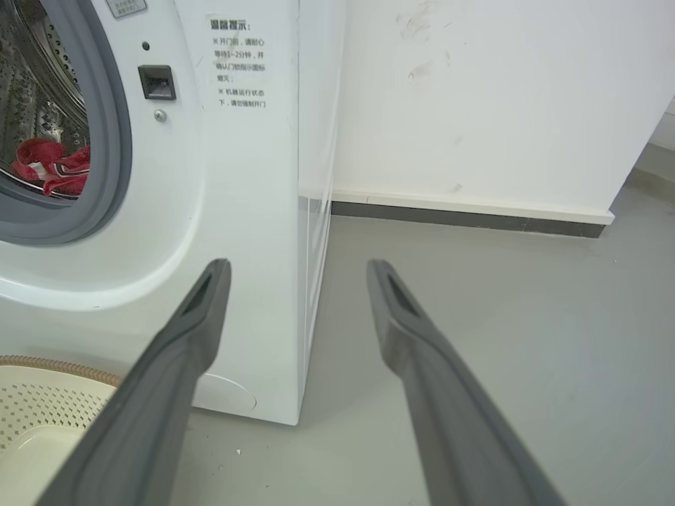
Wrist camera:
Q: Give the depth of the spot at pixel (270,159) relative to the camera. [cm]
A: 22.6
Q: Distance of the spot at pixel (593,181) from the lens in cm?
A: 84.4
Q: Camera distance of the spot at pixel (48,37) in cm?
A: 54.5
